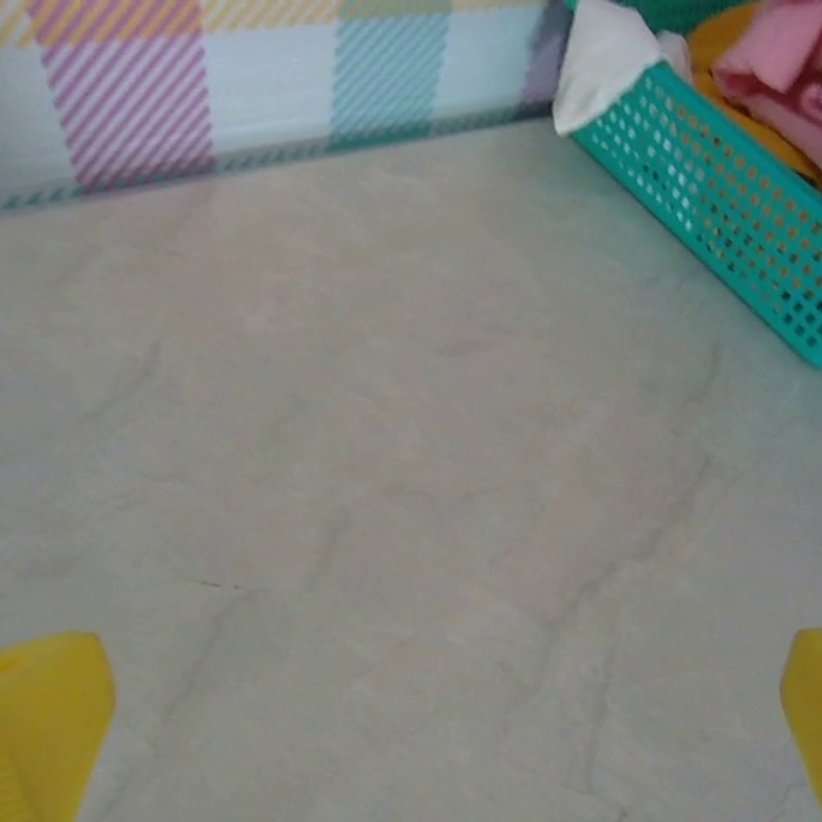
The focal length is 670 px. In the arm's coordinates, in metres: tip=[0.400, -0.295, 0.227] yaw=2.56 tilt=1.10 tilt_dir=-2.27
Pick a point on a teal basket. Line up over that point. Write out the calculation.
Teal basket: pixel (759, 225)
Where the gripper would land: (326, 819)
Error right in the picture ≈ 0.241 m
Error up in the picture ≈ 0.323 m
Picture right, in the arm's axes = (cos(yaw), sin(yaw)) = (cos(2.56), sin(2.56)) = (-0.836, 0.549)
Picture up, in the arm's axes = (-sin(yaw), cos(yaw)) = (-0.549, -0.836)
Move = error right × picture right + error up × picture up = 0.241 × (-0.836, 0.549) + 0.323 × (-0.549, -0.836) = (-0.379, -0.138) m
Goal = tip + move = (0.400, -0.295) + (-0.379, -0.138) = (0.021, -0.433) m
Length of the move = √((-0.379)² + (-0.138)²) = 0.403 m
Lined up to begin with (within 0.02 m)? 0.403 ≥ 0.02, so no
